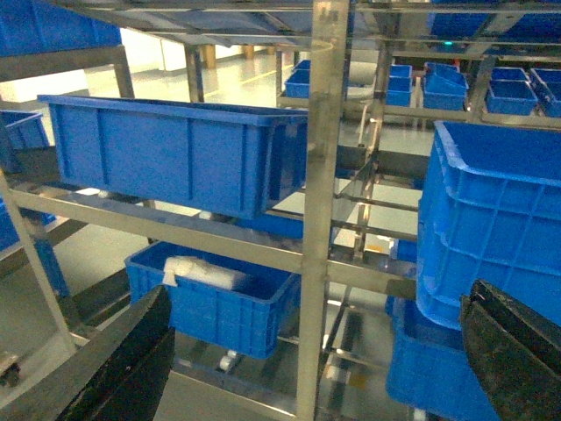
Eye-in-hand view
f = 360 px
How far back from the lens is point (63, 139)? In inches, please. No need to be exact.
Around 27 in
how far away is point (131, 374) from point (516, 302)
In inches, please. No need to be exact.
Around 4 in
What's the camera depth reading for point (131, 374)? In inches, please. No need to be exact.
Around 3 in
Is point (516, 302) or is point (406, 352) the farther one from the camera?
Point (406, 352)
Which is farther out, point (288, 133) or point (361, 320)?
Point (361, 320)
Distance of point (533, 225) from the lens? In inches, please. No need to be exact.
Around 12 in
